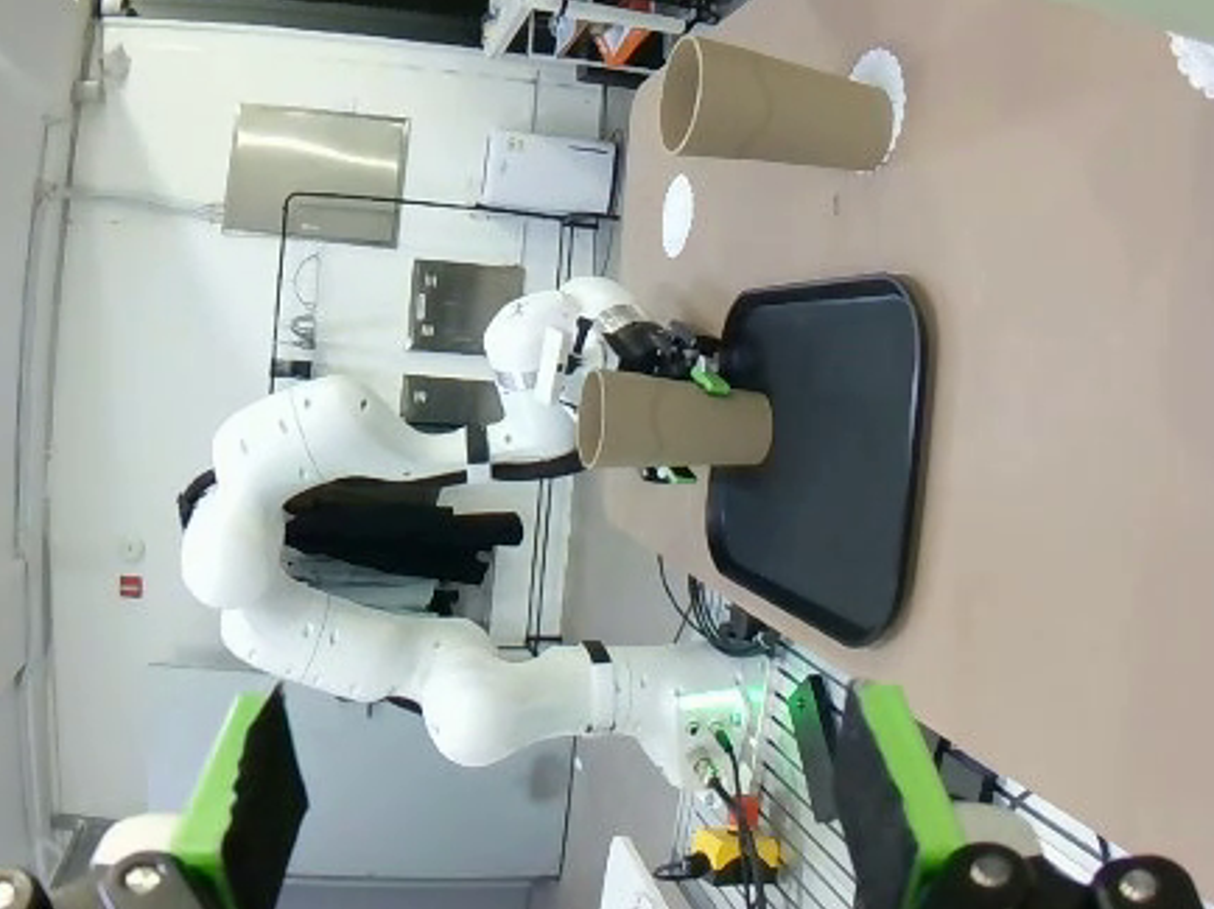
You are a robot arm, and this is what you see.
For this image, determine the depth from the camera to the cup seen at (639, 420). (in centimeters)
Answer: 82.4
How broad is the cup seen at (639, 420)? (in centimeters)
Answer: 7.1
